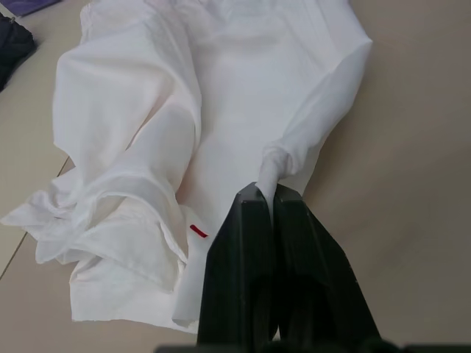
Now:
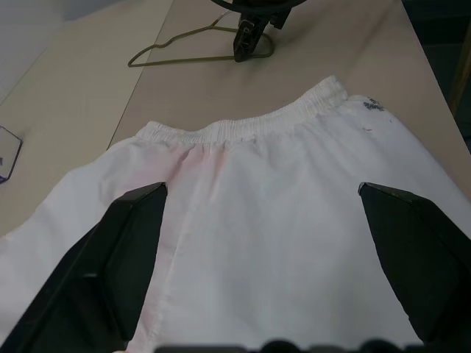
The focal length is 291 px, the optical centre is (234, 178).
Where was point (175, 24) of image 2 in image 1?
out of view
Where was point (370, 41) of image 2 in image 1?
out of view
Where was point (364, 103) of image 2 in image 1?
out of view
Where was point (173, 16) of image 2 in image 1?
out of view
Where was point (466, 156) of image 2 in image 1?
out of view
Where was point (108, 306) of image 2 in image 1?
on the gripper
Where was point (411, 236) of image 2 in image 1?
on the gripper
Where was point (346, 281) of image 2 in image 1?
[408, 88]
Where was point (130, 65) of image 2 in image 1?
out of view
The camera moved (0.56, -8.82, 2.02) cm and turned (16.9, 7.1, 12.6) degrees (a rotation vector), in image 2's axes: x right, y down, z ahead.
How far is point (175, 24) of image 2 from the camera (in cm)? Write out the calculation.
In image 1: out of view, so can't triangulate
Depth ≈ 53.0 cm
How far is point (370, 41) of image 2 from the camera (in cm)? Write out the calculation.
In image 1: out of view, so can't triangulate
Depth ≈ 31.6 cm
